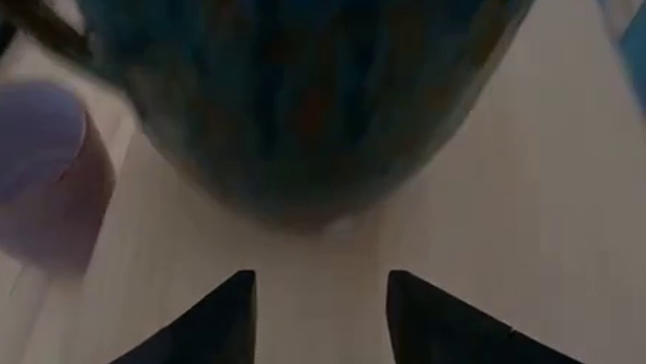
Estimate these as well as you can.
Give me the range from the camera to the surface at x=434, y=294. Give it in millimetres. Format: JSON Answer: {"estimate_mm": 91}
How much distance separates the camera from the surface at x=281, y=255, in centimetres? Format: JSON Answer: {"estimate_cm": 14.5}
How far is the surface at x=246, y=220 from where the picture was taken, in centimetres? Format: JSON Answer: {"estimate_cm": 15.2}
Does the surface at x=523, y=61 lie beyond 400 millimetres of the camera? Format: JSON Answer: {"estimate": false}
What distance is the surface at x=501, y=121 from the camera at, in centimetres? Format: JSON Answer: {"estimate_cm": 18.6}
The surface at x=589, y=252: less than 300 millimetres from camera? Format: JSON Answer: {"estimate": true}
